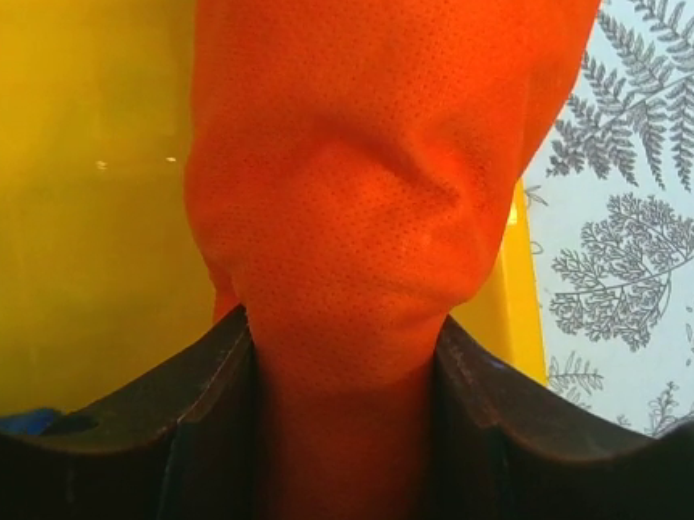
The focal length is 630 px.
What is the depth value of the point at (335, 338)? A rough figure will do. 106 mm
Camera distance of the point at (316, 385)? A rough figure will do. 108 mm
Not the pixel distance, the real one: how far is the point at (656, 195) from the point at (438, 235)? A rough figure will do. 177 mm
